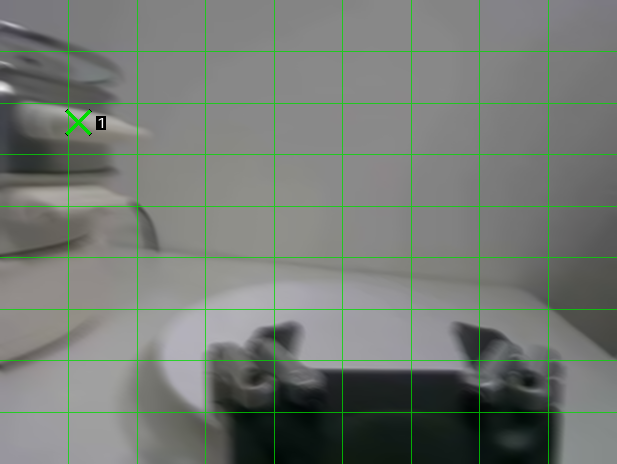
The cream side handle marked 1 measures 0.9 in across.
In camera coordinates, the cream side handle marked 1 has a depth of 11.4 in.
